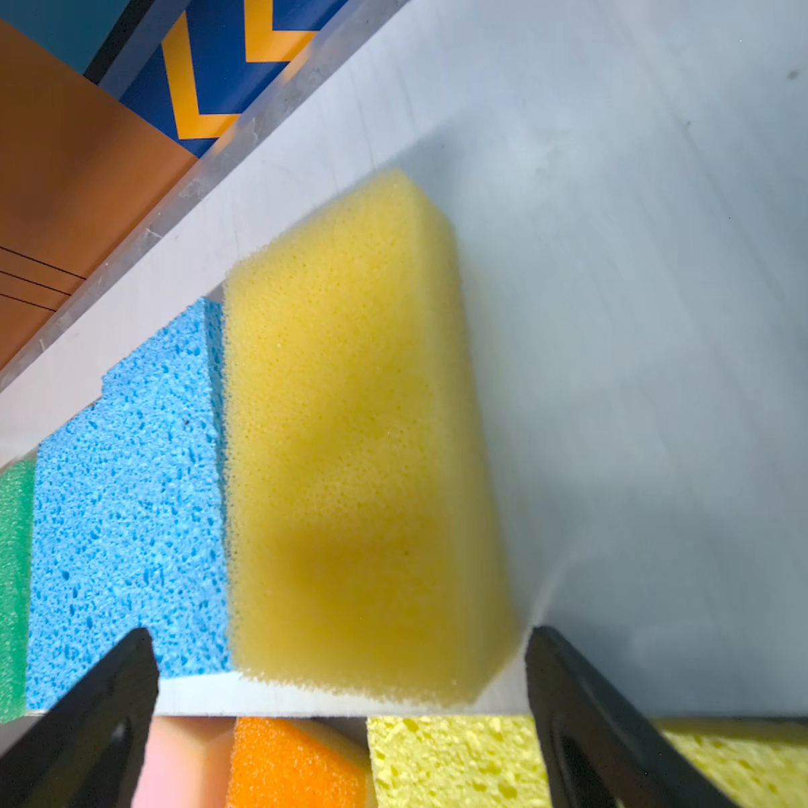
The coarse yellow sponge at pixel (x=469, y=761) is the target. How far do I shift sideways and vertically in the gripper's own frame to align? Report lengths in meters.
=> Move 0.044 m to the right and 0.080 m down.
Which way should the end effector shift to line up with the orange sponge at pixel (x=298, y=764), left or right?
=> Pretty sure it's left.
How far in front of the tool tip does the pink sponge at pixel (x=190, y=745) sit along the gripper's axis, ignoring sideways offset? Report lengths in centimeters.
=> 5.7 cm along the approach axis.
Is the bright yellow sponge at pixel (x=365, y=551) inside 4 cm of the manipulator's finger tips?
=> yep
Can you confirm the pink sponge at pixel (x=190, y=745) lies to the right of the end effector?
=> nope
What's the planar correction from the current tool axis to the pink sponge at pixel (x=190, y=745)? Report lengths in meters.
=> To line the gripper up with the pink sponge at pixel (x=190, y=745) in its own frame, it should move 0.067 m to the left and 0.142 m down.
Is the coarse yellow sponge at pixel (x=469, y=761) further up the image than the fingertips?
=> Nope.
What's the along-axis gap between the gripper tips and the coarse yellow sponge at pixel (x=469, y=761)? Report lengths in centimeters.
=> 1.9 cm more.
